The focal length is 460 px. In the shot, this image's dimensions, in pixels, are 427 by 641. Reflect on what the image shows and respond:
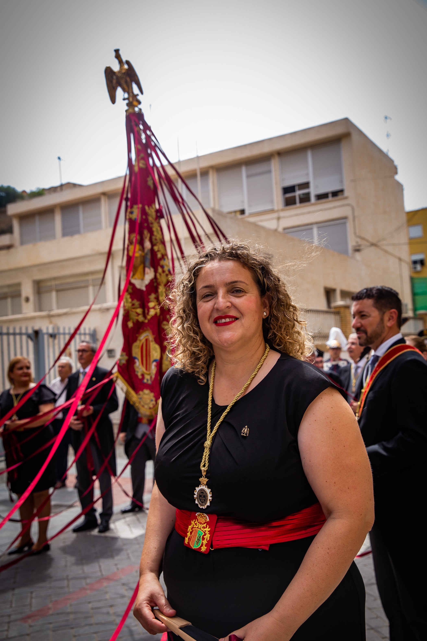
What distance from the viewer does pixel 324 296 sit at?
15.8 metres

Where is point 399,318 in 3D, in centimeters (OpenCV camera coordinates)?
(117, -1, 293)

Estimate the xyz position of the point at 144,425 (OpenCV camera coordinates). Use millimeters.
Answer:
(-828, 1267, 5605)

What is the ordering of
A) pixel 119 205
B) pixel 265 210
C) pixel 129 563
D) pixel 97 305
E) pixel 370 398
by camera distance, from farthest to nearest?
pixel 265 210 > pixel 97 305 > pixel 129 563 > pixel 119 205 > pixel 370 398

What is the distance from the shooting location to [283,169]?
1884cm

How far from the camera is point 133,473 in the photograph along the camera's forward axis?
5723 mm

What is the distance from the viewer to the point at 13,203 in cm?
2212

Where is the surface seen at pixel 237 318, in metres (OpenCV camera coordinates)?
(0.09, -0.01, 1.74)

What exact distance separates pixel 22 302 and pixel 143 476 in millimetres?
16048

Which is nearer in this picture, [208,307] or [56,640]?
[208,307]

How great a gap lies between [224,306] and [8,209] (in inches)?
929

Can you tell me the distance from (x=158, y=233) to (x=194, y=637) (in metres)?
2.71

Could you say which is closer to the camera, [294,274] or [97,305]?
[294,274]

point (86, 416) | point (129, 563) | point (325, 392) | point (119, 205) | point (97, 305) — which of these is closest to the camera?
point (325, 392)

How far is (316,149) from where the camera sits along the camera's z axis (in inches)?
725

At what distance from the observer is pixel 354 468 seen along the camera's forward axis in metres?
1.43

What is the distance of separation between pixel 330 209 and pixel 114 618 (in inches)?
676

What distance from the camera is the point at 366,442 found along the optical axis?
8.64 ft

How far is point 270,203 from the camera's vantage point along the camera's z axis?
1925cm

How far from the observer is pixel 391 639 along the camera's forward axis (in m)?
2.52

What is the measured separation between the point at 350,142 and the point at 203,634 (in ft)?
60.9

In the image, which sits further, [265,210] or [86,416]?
[265,210]

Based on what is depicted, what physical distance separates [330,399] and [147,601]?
958mm
